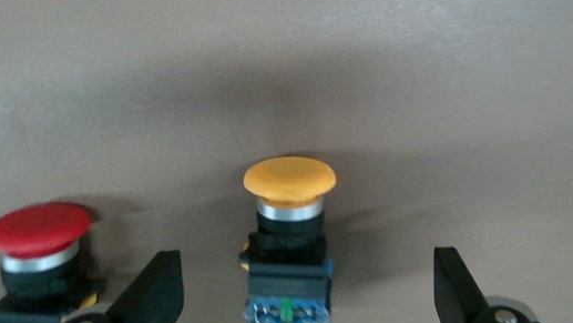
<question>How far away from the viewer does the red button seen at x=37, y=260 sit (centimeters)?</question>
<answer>18.7cm.</answer>
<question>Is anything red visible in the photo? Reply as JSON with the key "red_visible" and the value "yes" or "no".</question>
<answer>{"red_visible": "yes"}</answer>
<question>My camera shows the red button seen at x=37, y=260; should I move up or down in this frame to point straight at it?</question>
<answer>Down.</answer>
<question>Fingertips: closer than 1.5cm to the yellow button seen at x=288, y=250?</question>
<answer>No.</answer>
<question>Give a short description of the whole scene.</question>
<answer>Two mushroom-style push buttons, one red and one yellow, sit on or in front of a plain greyish surface. The yellow one is near the middle and the red one is at the left edge, partly cut off. Two black gripper fingers reach in from the bottom of the photo.</answer>
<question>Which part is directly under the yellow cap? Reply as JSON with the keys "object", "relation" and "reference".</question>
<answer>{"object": "silver ring", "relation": "under", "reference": "yellow cap"}</answer>
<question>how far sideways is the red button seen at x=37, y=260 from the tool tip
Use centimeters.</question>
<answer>Left 12.1cm.</answer>
